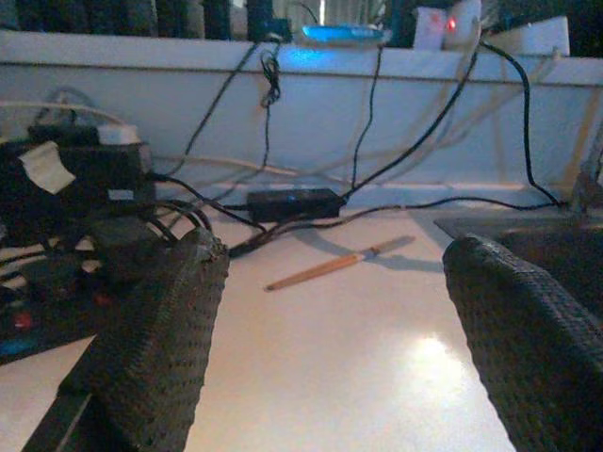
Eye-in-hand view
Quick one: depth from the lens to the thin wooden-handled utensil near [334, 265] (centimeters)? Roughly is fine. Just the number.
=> 43
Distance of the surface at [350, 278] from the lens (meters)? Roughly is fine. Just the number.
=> 0.41
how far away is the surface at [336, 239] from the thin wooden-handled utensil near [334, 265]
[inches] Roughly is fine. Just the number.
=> 3
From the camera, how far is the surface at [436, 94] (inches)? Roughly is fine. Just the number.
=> 22
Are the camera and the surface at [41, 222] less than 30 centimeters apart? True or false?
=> false
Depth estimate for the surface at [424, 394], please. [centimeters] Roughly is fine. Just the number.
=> 26
